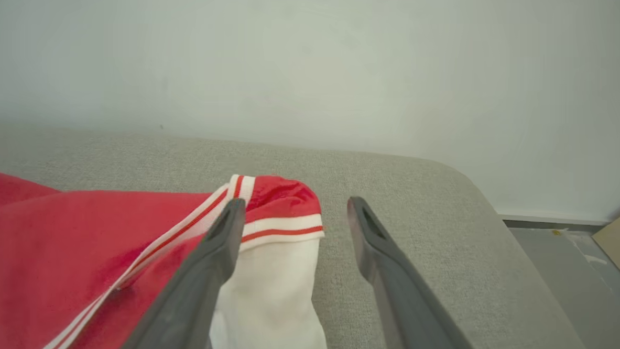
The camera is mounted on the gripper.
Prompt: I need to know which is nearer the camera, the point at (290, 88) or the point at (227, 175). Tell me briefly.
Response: The nearer one is the point at (227, 175).

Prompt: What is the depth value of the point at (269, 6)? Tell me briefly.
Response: That's 398 mm.

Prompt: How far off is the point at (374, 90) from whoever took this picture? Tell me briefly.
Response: It's about 484 mm away.

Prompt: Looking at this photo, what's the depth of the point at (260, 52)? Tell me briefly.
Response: It's 435 mm away.

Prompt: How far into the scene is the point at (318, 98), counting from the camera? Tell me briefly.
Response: Maybe 487 mm.

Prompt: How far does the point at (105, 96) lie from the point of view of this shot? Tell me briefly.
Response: Approximately 462 mm.

